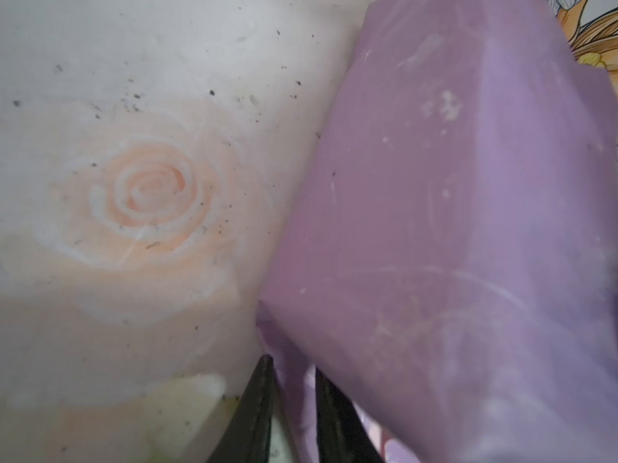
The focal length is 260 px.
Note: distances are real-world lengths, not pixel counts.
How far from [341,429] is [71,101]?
4.85 inches

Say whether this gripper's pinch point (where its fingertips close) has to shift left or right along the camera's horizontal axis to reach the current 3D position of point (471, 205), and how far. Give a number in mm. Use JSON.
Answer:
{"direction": "right", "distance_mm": 40}

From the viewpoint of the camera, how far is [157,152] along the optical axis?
0.309ft

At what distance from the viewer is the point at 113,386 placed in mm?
75

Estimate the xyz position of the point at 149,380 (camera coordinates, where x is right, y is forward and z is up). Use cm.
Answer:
(-5.0, 8.0, -4.3)

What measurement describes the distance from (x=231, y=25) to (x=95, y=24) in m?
0.058

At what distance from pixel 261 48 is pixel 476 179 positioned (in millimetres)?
123

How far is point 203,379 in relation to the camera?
8.8cm

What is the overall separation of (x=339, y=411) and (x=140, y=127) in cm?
10.8

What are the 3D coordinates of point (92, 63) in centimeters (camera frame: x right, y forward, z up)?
(-7.8, 8.8, 5.6)

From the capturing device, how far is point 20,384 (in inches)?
2.54

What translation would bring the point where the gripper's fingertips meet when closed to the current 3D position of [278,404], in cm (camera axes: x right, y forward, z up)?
(-0.6, 0.3, -1.2)

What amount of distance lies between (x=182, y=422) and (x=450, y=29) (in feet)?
0.457

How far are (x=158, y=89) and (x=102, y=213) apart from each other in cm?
5.1

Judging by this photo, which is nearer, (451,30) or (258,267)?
(451,30)

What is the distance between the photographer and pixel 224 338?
3.71 inches

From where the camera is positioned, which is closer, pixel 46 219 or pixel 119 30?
pixel 46 219

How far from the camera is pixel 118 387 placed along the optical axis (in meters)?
0.075

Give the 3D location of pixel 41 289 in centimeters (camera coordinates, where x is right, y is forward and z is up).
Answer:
(-7.5, 7.0, -1.5)

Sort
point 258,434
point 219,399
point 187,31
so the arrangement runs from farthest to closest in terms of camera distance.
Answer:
point 187,31 > point 219,399 > point 258,434

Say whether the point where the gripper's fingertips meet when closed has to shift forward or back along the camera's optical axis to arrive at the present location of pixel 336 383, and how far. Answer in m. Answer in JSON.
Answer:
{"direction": "back", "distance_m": 0.024}

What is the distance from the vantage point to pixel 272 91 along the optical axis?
5.11 inches

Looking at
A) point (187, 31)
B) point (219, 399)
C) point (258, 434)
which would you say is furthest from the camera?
point (187, 31)

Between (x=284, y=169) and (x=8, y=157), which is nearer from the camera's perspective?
(x=8, y=157)

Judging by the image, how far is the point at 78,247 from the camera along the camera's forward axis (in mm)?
76

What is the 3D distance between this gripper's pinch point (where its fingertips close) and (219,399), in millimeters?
26

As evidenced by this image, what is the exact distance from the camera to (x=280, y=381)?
0.098 metres
